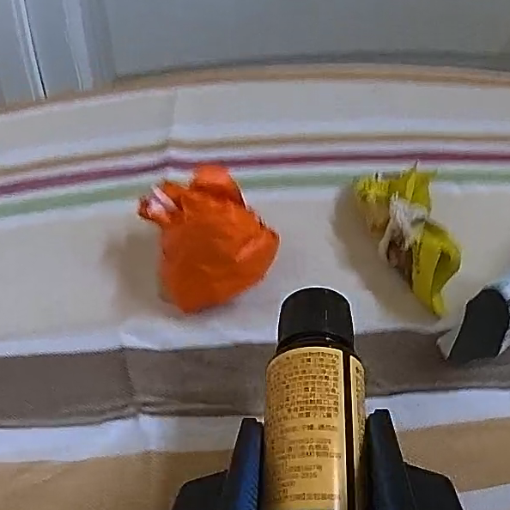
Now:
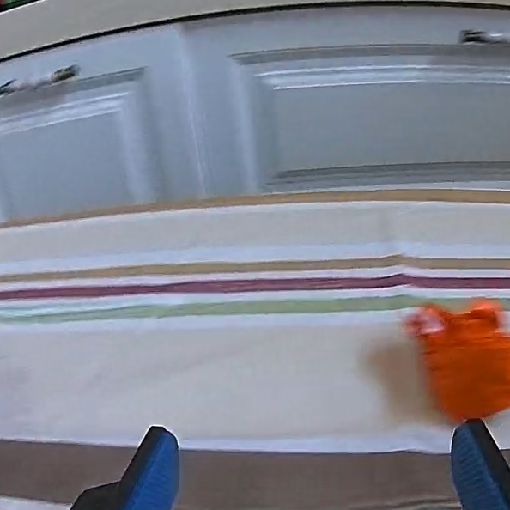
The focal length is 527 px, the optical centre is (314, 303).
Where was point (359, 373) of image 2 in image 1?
[97, 267]
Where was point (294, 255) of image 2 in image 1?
[68, 151]
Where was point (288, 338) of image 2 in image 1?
[38, 236]
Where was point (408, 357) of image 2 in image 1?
[148, 245]
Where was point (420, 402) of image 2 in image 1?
[151, 293]
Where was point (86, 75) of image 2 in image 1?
out of view
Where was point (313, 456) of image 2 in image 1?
[33, 358]
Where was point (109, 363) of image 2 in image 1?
out of view
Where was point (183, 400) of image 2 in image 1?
out of view
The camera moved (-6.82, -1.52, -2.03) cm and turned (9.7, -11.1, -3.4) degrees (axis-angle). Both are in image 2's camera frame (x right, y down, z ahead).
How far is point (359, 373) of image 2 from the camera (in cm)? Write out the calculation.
Same point in image 1: (97, 267)
Lens distortion: too large to triangulate
Estimated depth ≈ 23.5 cm
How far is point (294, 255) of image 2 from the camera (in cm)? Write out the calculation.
Same point in image 1: (68, 151)
Lens distortion: too large to triangulate
Estimated depth ≈ 32.0 cm
